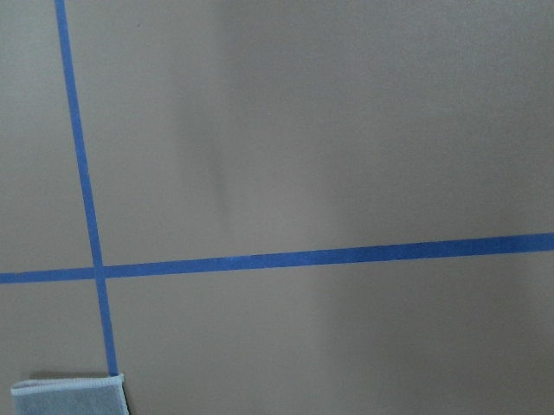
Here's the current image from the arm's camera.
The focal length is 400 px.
(1) Could you estimate how far the surface at column 440, row 79 is from the camera?
(1) 0.16 m
(2) 0.24 m
Solution: (2)
(2) Tell me the distance from the viewpoint to the surface at column 123, row 238.
(1) 0.56 m
(2) 0.33 m
Solution: (2)
(3) Guess how far the surface at column 256, row 98 is from the lens.
(1) 0.14 m
(2) 0.28 m
Solution: (2)
(4) Estimate how far the surface at column 158, row 182 lies from the surface at column 359, row 58 in the physical scene.
(1) 0.33 m
(2) 0.17 m
Solution: (2)
(5) Tell me the distance from the viewpoint to the surface at column 359, row 58.
(1) 0.15 m
(2) 0.25 m
(3) 0.44 m
Solution: (2)
